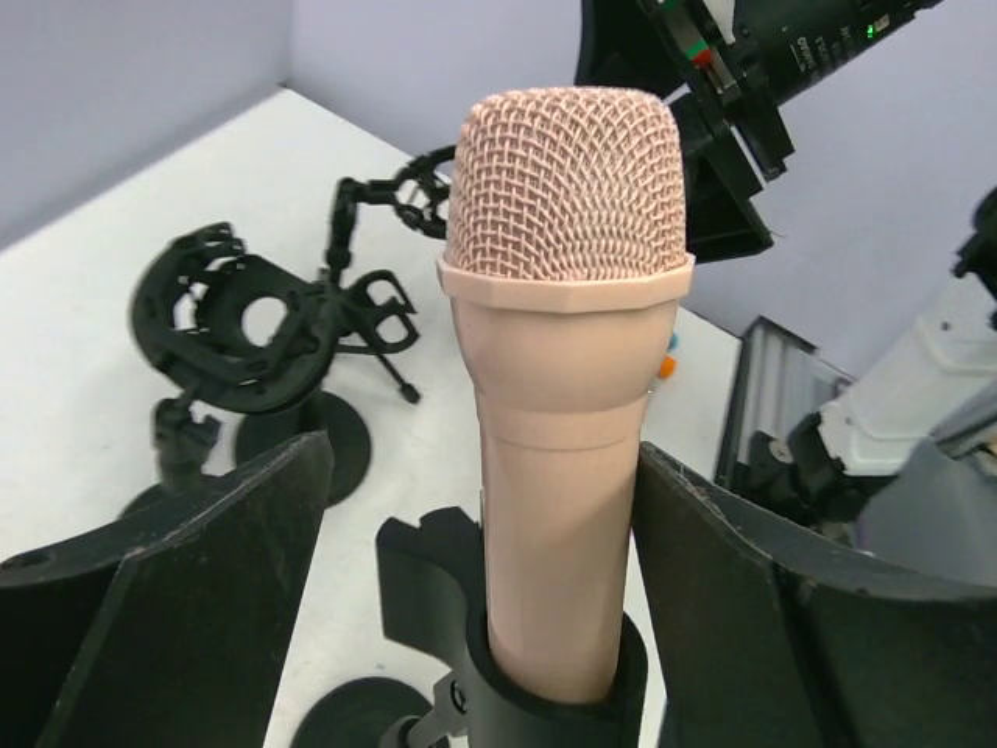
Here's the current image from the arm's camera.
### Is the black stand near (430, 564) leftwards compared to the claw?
Yes.

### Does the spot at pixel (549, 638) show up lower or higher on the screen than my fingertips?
Lower.

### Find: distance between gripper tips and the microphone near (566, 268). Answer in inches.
Roughly 2.4 in.

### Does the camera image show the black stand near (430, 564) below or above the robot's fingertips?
Below.

